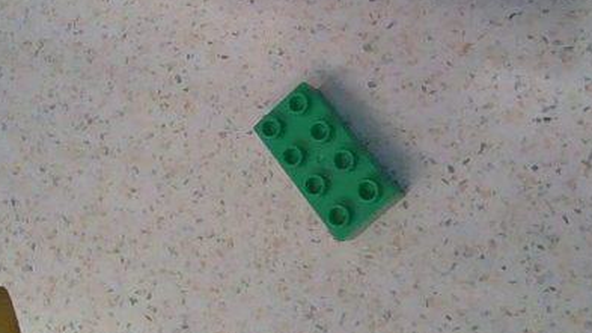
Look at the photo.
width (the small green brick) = 32 millimeters
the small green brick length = 64 millimeters
